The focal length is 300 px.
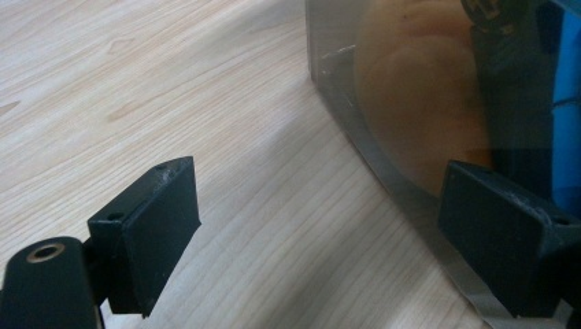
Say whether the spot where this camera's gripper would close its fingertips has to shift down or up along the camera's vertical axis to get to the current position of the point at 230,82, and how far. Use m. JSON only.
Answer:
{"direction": "up", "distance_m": 0.063}

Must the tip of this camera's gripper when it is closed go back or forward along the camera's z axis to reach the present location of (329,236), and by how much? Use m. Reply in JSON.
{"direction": "forward", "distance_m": 0.037}

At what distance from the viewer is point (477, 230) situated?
0.256 feet

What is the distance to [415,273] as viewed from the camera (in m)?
0.143

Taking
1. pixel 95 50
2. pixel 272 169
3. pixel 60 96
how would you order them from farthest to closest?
pixel 95 50 → pixel 60 96 → pixel 272 169

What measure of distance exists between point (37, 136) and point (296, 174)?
0.159 meters

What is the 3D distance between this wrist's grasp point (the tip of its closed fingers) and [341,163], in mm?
61

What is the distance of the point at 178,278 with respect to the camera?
14.0 centimetres

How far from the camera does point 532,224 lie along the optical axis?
63mm

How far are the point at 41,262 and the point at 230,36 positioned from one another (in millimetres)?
202

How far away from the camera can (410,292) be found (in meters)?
0.138

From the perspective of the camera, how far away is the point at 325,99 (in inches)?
7.63

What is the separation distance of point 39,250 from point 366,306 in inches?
4.87

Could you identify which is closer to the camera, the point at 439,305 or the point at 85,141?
the point at 439,305

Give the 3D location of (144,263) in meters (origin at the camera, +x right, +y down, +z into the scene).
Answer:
(-0.034, 0.023, 0.068)

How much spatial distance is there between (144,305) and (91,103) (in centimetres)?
17.2

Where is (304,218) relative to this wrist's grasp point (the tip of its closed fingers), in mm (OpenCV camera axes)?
(-2, 21, 42)

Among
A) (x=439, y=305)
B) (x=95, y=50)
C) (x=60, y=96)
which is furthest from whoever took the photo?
(x=95, y=50)

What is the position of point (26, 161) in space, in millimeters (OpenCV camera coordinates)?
(-153, -2, 171)

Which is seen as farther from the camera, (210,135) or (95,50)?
(95,50)

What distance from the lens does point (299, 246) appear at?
0.148 metres

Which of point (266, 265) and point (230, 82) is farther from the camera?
point (230, 82)

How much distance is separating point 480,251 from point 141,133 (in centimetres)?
17.9

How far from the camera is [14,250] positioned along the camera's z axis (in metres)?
0.147

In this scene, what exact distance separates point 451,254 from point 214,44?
0.667 feet

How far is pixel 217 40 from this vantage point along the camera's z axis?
22.1cm

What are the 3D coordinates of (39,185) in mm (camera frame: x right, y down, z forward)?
(-139, 12, 163)
